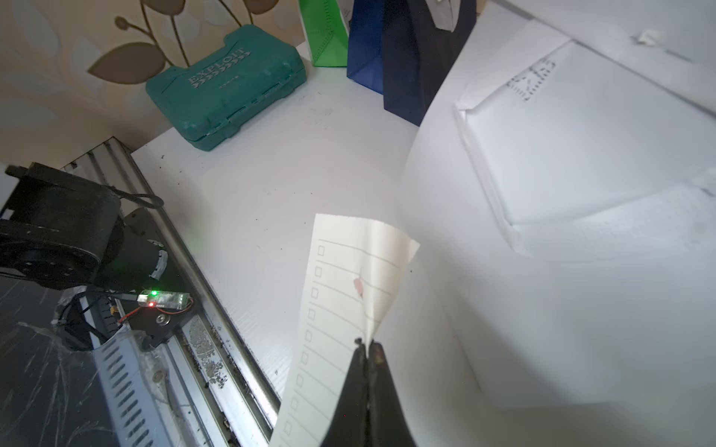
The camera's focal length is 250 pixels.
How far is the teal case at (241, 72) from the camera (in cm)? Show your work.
True size ≈ 24.5 cm
Edges: (169, 121), (285, 43)
Apparent size = √((285 - 169)² + (121 - 43)²) = 140 px
Distance from the camera = focal length × true size / apparent size = 250 × 24.5 / 140 = 43.8 cm
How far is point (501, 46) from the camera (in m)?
0.17
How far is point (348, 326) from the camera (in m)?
0.11
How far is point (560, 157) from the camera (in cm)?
15.0
